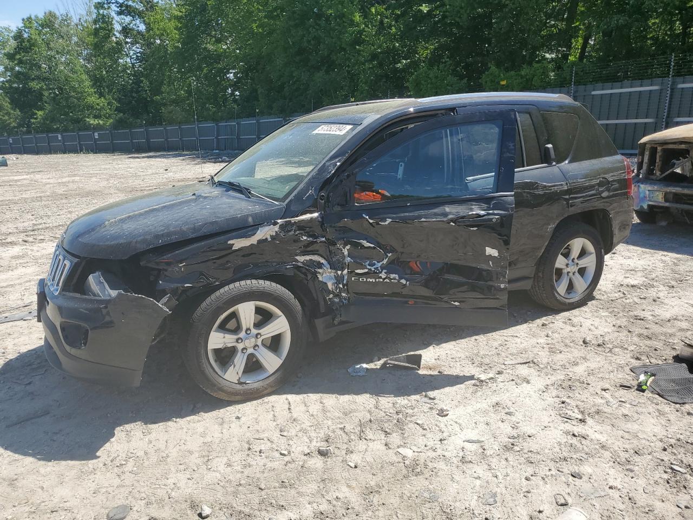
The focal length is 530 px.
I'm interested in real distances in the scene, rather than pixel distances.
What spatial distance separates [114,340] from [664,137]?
770 centimetres

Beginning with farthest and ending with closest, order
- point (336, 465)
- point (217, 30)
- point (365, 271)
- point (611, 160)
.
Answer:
point (217, 30) → point (611, 160) → point (365, 271) → point (336, 465)

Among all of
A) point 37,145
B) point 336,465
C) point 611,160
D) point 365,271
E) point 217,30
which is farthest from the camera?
point 37,145

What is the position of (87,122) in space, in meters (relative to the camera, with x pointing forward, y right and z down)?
(56.38, -27.52, -14.67)

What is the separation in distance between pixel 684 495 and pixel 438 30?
89.0 ft

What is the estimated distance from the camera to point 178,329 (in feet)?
10.9

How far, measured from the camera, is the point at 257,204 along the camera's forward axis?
3543 millimetres

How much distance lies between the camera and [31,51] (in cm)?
6306

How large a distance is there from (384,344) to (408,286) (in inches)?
32.6

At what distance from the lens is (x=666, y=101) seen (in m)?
16.7

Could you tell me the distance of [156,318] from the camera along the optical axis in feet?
10.1

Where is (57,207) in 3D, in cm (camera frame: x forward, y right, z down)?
(1235, -674, -123)

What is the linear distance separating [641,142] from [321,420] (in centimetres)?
702

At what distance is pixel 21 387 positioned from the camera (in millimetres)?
3777

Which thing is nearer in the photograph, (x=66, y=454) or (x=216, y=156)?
(x=66, y=454)

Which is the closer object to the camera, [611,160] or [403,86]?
[611,160]

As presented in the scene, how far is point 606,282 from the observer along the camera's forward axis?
5828mm

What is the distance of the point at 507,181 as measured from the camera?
12.9 feet

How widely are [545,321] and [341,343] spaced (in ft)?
6.24

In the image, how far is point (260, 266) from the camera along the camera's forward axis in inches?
134

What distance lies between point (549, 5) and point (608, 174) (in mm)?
20677

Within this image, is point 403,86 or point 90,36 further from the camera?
point 90,36

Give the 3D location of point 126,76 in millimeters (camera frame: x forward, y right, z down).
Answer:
(59219, -24608, -20552)
